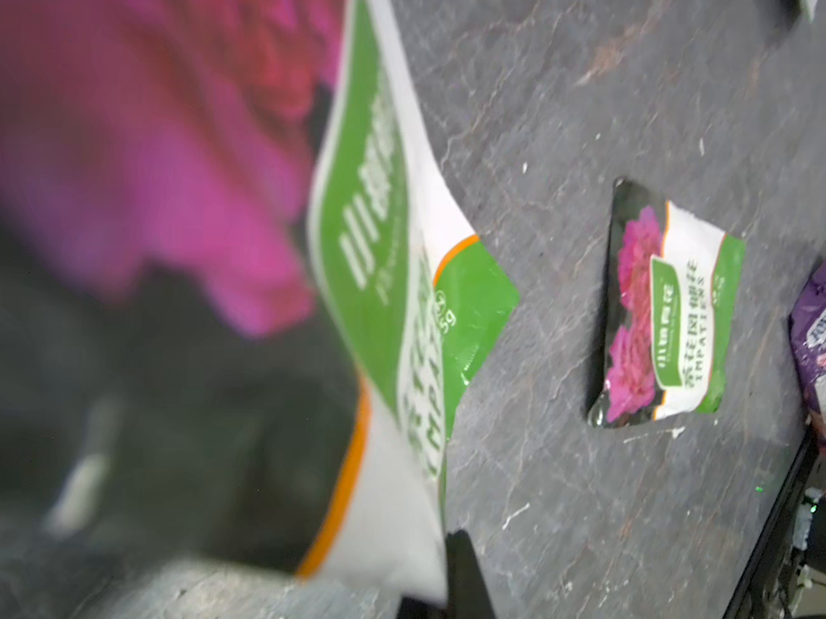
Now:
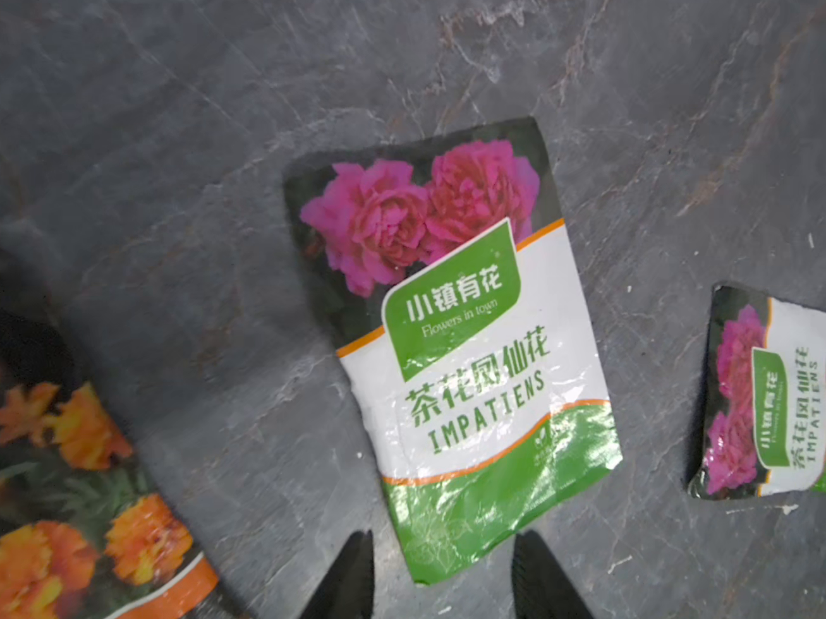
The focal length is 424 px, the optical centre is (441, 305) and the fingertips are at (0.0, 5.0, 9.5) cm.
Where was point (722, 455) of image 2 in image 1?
[624, 376]
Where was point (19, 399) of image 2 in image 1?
out of view
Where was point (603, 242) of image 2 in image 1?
[492, 96]
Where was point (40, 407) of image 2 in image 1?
out of view
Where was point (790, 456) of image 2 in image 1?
[682, 376]
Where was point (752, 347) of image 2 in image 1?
[651, 255]
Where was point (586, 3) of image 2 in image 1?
out of view
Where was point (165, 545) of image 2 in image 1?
out of view
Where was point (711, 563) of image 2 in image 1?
[609, 499]
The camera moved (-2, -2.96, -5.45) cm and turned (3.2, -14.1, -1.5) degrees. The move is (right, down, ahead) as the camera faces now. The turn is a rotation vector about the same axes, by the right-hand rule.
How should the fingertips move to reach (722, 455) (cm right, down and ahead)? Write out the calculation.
Match in image 1: (624, 376)
Lens distortion: small
With the camera's turn undone = (624, 376) rotated by (-3.2, 14.1, 1.5) degrees = (766, 421)
Parallax in x = 766 - 722 = 44 px
Pixels from centre = 766 - 441 = 325 px
Depth = (focal length · move right - pixels from centre · move ahead) / parallax = (424 · (-2) - 325 · (-5.45)) / 44 = (-848 - (-1771.25)) / 44 = 923.25 / 44 = 21.0 cm
Right of the camera ≈ 14.0 cm
Down from the camera ≈ 6.9 cm
Offset = (right, down, depth) - fingertips = (14.0, 6.9, 21.0) - (0.0, 5.0, 9.5) = (14.0, 1.9, 11.5) cm
Would closing now pinch that exact spot? no
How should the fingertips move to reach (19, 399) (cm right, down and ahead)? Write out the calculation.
Match in image 1: out of view, so can't triangulate
Estimated depth ≈ 10.8 cm
Right of the camera ≈ -10.8 cm
Down from the camera ≈ 2.2 cm
Offset = (right, down, depth) - fingertips = (-10.8, 2.2, 10.8) - (0.0, 5.0, 9.5) = (-10.8, -2.8, 1.3) cm
Would closing now pinch that exact spot? no
